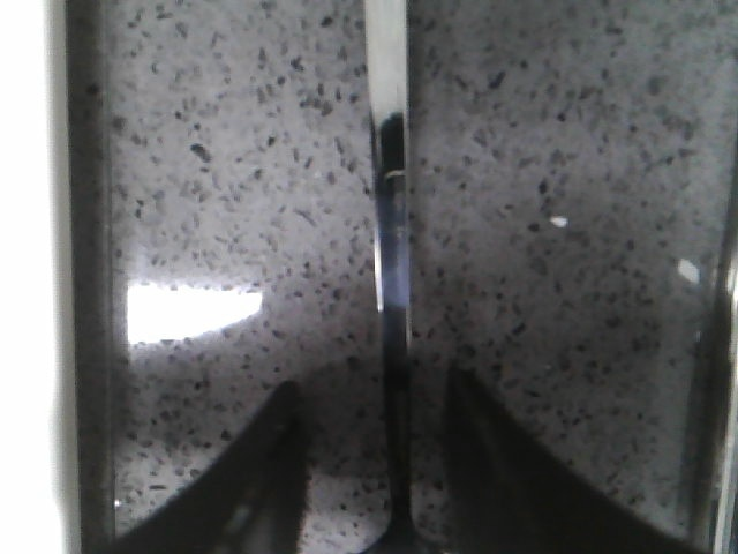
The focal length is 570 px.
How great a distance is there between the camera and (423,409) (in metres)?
0.125

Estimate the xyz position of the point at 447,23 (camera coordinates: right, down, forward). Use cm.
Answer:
(1.6, -4.8, 11.3)

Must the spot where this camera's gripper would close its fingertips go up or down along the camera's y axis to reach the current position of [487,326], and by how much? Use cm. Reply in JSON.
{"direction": "up", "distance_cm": 1.9}

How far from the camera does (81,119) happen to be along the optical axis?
0.379 feet

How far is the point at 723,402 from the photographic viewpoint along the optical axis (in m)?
0.124

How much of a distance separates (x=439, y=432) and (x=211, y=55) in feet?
0.303

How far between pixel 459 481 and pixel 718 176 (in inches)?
3.22

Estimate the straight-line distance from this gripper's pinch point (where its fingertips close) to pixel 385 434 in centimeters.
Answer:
1.1

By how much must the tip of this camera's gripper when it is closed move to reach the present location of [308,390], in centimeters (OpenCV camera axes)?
(-1.5, -0.4, 0.7)

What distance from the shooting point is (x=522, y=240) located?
120 mm

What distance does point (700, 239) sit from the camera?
0.120m

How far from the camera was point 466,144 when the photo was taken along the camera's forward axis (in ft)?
0.383

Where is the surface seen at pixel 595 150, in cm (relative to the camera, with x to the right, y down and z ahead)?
(4.7, -2.3, 11.7)

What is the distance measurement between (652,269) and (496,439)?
0.059 metres

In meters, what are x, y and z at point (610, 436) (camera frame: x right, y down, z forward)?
(0.054, 0.038, 0.126)

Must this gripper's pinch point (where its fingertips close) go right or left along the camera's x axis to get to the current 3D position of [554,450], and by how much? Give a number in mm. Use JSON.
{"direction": "right", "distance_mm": 39}

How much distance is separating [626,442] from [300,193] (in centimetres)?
9.0

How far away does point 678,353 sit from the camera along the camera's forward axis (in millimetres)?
123

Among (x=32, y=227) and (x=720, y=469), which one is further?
(x=720, y=469)

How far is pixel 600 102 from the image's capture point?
11.6 cm

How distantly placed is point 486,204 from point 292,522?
0.072m

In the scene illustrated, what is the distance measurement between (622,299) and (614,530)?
6.8cm

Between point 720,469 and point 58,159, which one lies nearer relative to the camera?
point 58,159

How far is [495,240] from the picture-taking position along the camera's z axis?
0.120 metres
